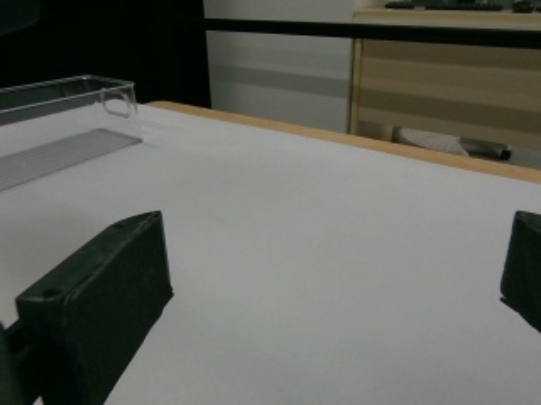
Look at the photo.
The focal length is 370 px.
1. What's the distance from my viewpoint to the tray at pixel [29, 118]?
0.378 m.
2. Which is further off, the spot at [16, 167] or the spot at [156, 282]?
The spot at [16, 167].
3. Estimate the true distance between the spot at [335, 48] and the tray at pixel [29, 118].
1.296 m.
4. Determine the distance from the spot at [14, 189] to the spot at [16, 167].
0.022 m.
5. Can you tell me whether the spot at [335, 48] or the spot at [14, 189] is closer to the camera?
The spot at [14, 189].
